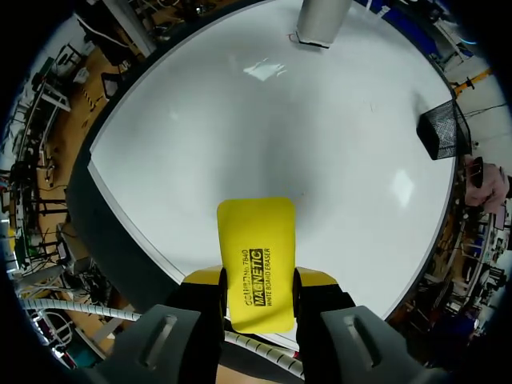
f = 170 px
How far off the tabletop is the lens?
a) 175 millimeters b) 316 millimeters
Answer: a)
